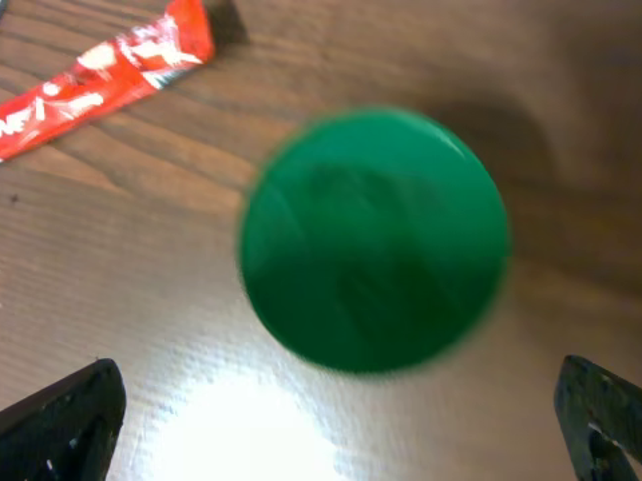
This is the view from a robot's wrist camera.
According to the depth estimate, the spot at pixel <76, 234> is 8 inches from the camera.
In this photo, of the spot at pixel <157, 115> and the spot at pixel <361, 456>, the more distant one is the spot at pixel <157, 115>.
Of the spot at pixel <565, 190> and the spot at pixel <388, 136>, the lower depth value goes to the spot at pixel <388, 136>.
